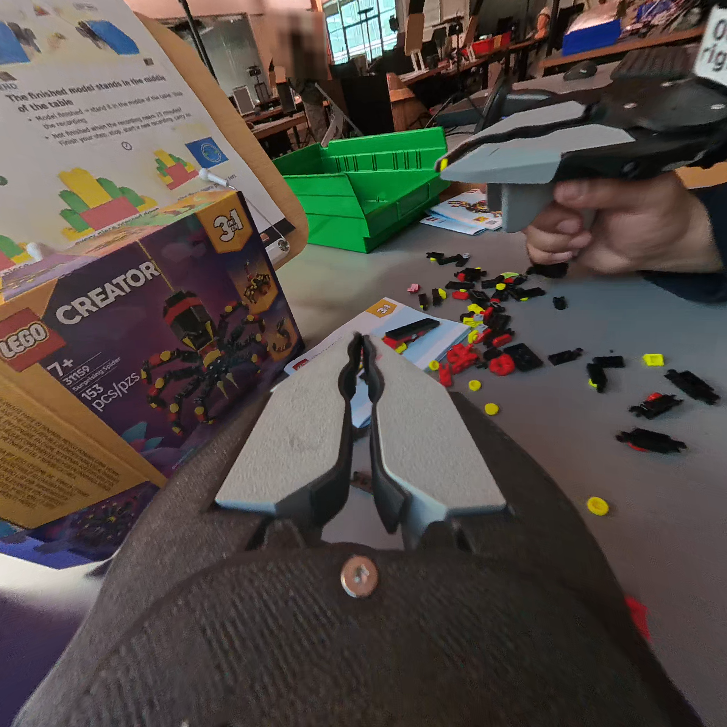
depth of the open booklet at (441, 343)
Measure in metres. I'd say 0.258 metres.
Give me the range from the camera to the green bin at (365, 189). Measure in metres. The green bin at (365, 189) sits about 0.587 metres away.
Who's farther from the camera here, point (625, 698) or the grey table at (633, 547)? It's the grey table at (633, 547).
Depth order question: does point (370, 337) come after point (359, 385) going away from the camera? Nope.
What's farther from the viewpoint: point (147, 538) or point (522, 13)? That's point (522, 13).
In this picture, how far from the camera is point (653, 264) in metres? About 0.241 metres from the camera.
Distance of point (635, 414) from camera < 0.4 metres? Yep.
